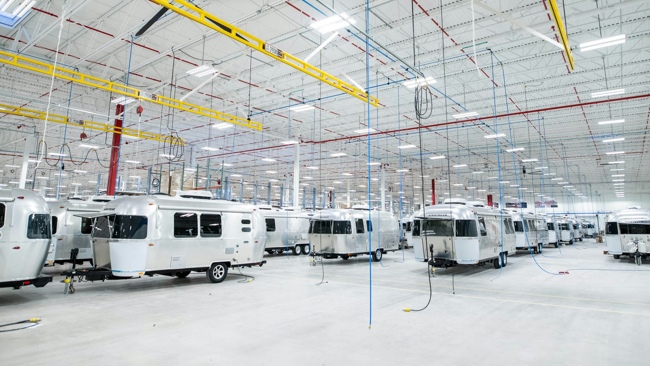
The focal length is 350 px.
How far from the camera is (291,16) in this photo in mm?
11406

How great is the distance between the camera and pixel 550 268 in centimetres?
1421

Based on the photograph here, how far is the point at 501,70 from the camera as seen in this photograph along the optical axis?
14.9 m

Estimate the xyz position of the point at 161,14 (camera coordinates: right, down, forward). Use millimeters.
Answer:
(-4199, -4313, 8906)

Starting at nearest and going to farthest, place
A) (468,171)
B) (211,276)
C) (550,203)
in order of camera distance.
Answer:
(211,276)
(468,171)
(550,203)

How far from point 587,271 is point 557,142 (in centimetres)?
1496

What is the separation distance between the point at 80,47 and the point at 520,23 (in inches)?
603

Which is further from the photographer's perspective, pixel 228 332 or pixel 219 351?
pixel 228 332

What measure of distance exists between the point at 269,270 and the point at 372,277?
4268mm

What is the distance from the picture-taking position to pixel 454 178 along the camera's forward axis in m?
39.6

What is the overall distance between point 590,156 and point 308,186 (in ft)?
98.7

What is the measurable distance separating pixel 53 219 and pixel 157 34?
717cm

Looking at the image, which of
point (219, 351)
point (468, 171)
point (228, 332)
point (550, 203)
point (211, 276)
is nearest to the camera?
point (219, 351)

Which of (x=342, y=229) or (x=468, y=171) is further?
(x=468, y=171)

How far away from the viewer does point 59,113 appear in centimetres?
2036

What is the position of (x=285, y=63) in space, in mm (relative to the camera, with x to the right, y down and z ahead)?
(-1144, -3488, 10148)

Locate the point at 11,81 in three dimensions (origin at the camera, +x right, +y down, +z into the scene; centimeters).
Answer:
(-1468, -475, 1628)

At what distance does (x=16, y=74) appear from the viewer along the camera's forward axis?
50.3 ft

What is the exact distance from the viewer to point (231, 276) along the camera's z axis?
1177 cm

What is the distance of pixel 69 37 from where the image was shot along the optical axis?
12797mm

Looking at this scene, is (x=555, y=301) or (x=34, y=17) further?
(x=34, y=17)

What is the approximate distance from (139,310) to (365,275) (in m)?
7.08

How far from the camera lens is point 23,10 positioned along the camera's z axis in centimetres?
736
